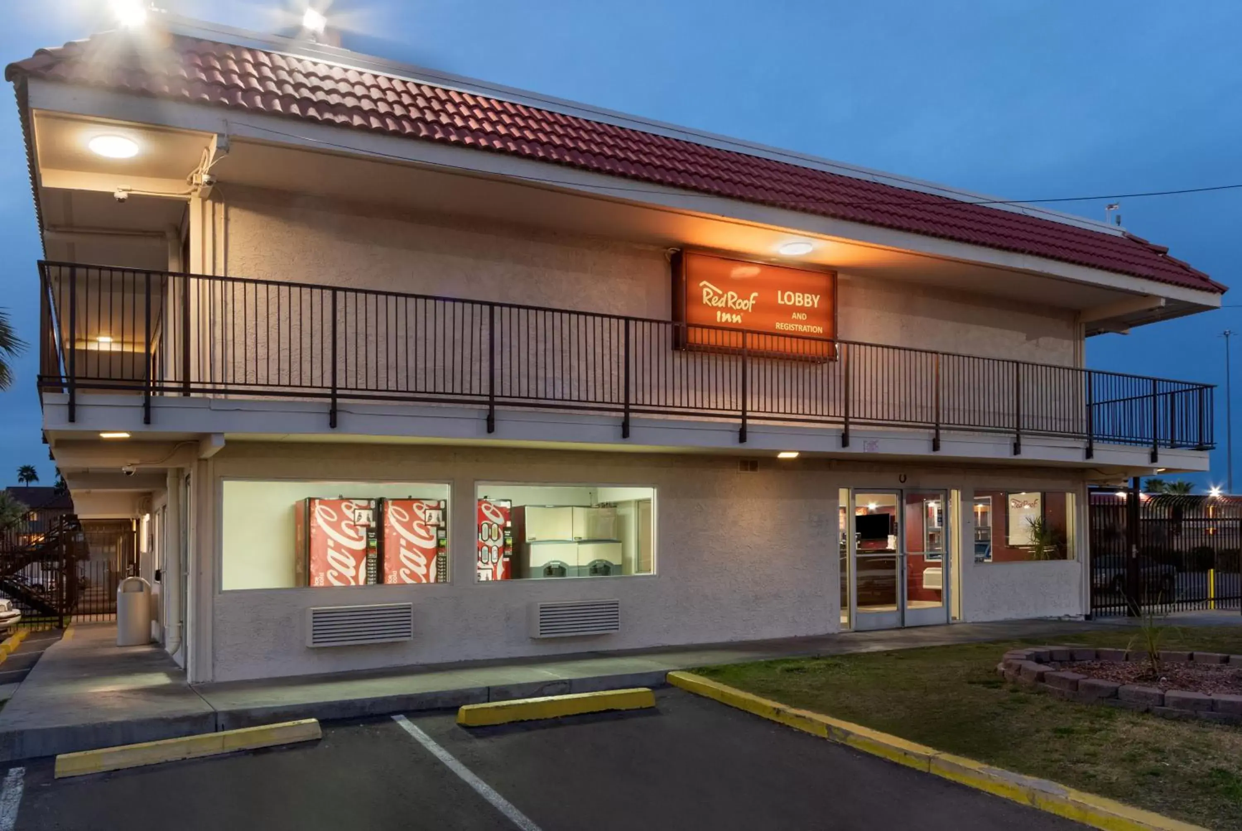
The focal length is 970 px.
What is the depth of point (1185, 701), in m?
8.211
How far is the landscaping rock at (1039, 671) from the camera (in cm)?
982.0
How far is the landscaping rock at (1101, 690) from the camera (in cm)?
886.7
